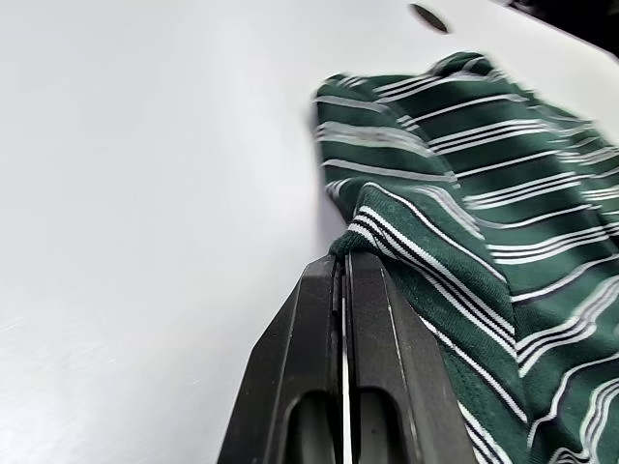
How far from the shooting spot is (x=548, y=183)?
0.19m

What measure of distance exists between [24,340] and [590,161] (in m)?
0.41

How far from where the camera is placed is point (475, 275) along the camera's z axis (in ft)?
0.35

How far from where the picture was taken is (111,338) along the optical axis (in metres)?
0.11

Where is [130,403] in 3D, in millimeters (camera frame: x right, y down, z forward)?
(-68, 56, 106)

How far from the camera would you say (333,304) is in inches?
2.70

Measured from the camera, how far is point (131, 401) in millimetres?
106

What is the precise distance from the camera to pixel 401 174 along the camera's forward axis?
16.7 centimetres

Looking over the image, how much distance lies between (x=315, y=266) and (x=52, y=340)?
0.10m

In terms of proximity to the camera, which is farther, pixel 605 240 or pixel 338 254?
pixel 605 240

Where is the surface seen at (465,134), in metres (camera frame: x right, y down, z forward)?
(0.098, -0.075, 0.195)

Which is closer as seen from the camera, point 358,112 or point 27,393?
point 27,393

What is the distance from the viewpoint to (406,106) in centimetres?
19.6

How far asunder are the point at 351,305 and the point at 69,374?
0.11m

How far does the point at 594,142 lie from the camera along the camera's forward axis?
0.919 feet

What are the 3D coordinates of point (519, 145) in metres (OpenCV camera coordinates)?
(0.132, -0.067, 0.192)

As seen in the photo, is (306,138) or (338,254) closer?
(338,254)

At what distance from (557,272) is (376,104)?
0.15 metres

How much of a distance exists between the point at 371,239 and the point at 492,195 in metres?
0.14

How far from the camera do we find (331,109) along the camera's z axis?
0.596ft

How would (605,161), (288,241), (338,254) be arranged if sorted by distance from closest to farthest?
(338,254) < (288,241) < (605,161)

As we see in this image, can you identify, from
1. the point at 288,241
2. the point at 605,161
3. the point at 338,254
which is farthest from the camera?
the point at 605,161

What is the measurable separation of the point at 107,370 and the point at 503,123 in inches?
9.95
